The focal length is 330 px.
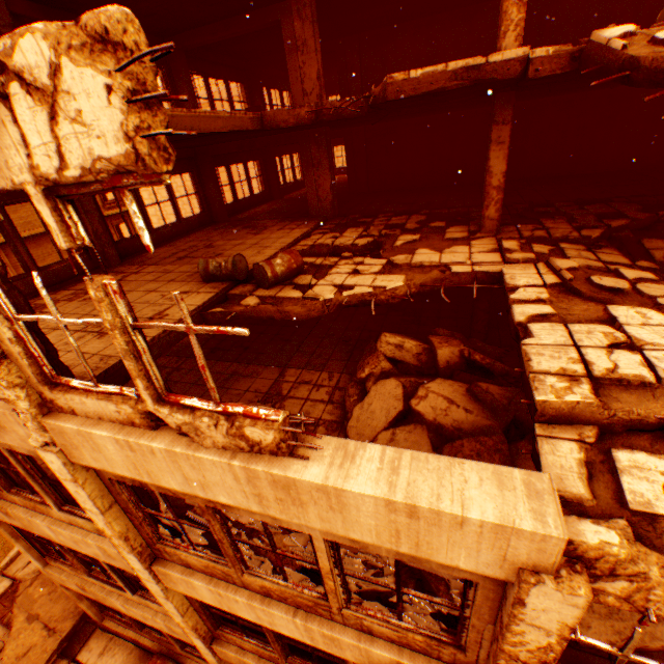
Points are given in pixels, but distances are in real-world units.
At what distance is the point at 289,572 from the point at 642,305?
597cm

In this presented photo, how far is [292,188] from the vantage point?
19.2m

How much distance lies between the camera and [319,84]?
9711mm

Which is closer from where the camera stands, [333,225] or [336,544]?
[336,544]

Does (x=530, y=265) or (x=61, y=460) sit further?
(x=530, y=265)

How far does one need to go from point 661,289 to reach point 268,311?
6.15 meters

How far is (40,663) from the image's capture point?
9.04m

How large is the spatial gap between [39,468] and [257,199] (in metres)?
13.8

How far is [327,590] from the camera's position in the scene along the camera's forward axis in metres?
3.76

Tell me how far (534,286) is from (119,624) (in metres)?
13.8

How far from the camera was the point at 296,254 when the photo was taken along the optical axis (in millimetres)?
6719

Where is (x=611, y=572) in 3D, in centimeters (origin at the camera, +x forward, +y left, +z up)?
(220, -185, -159)

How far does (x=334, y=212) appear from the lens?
11469 mm

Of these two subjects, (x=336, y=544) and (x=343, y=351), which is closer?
(x=336, y=544)

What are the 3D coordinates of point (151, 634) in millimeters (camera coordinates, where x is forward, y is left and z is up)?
(8922, 4837, -8127)

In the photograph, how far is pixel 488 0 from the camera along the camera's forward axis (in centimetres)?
1100

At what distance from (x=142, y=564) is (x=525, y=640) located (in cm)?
502

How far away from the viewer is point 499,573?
7.72 ft

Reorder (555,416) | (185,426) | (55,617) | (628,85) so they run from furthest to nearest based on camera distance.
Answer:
(55,617), (628,85), (555,416), (185,426)

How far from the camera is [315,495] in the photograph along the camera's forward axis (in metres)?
2.60

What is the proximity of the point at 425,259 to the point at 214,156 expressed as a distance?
929cm

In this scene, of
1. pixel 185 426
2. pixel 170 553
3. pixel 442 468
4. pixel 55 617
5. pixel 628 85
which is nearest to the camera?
pixel 442 468

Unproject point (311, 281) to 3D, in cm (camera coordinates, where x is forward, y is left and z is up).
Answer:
(658, 40, 100)
